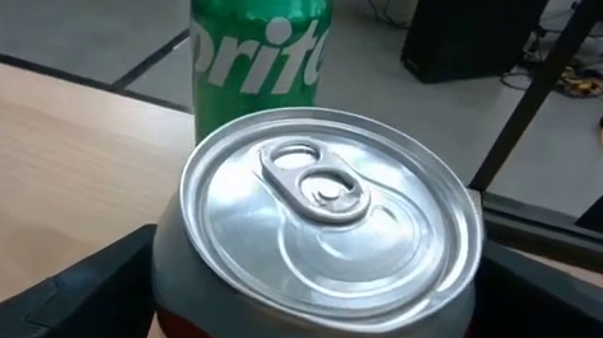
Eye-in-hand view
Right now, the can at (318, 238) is 3.7 cm from the gripper tips.
